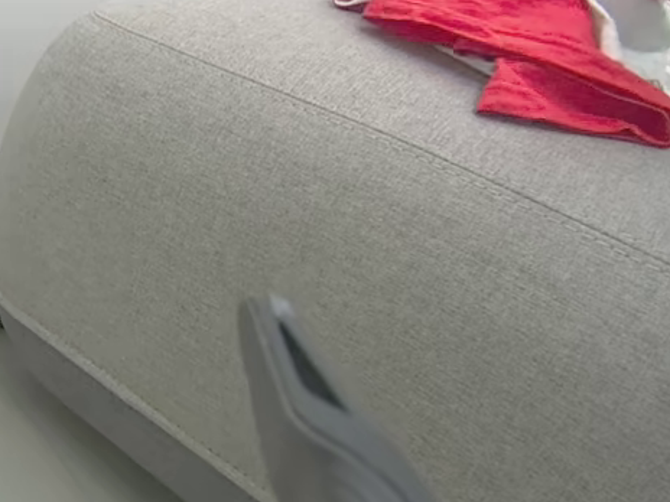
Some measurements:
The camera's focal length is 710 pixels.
Prompt: Need to know how much deeper pixel (x=33, y=169) is than pixel (x=470, y=147). Give it in inches. Leave out the unit.
Response: 2.8

Prompt: Q: distance between pixel (x=572, y=179) and pixel (x=351, y=198)? Give it in inches. Leave out the unit.
Response: 3.7

Prompt: What is the distance between the camera and pixel (x=351, y=198)? Give it in inches. Leave out the unit.
Response: 14.0

Prompt: What's the camera depth reading for pixel (x=419, y=194)? Give it in inches. Leave out the unit.
Response: 13.8

